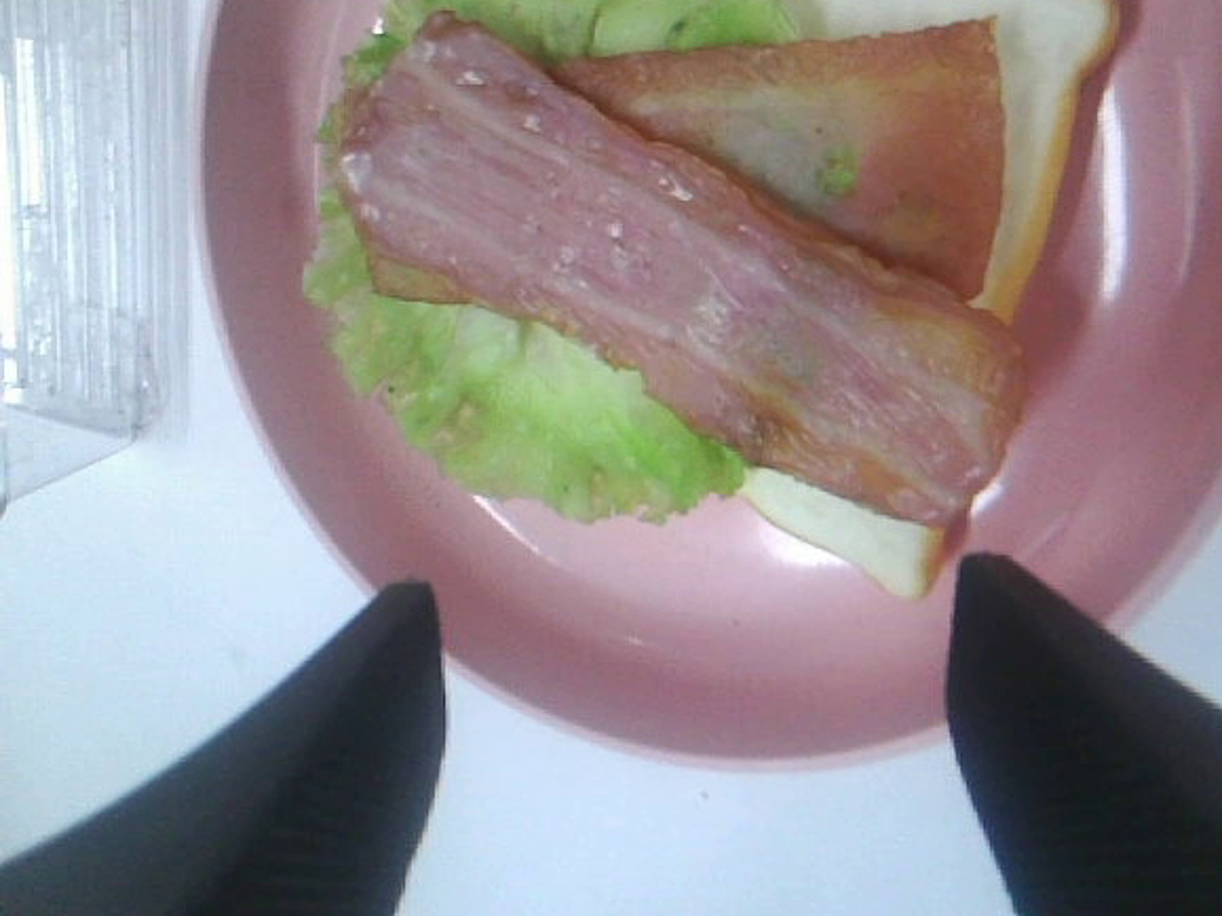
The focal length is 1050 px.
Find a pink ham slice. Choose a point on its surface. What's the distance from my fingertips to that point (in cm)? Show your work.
Where the fingertips would meet: pixel (677, 645), depth ≈ 12.0 cm
Pink ham slice: pixel (494, 193), depth ≈ 20.0 cm
Ahead = object depth - fingertip depth = 20.0 - 12.0 = 8.0 cm
Right of the fingertips ≈ -3.4 cm
Down from the fingertips ≈ -6.5 cm
Straight-line distance = sqrt(ahead^2 + right^2 + down^2) = sqrt(8.0^2 + (-3.4)^2 + (-6.5)^2) = 10.9 cm
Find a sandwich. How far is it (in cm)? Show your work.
Location: (644, 262)
Edge pixels: (321, 133), (1021, 293)
Span in the image = sqrt((1021 - 321)^2 + (293 - 133)^2) = 718 px
True span ≈ 13.9 cm
Depth = focal length * true span / span in the image = 1050 * 13.9 / 718 = 20.3 cm
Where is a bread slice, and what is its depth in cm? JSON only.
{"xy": [1058, 20], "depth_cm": 16.4}
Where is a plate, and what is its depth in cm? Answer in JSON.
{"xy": [705, 636], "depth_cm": 22.6}
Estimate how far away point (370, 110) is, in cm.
20.5
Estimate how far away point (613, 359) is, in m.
0.201
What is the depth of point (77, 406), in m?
0.291
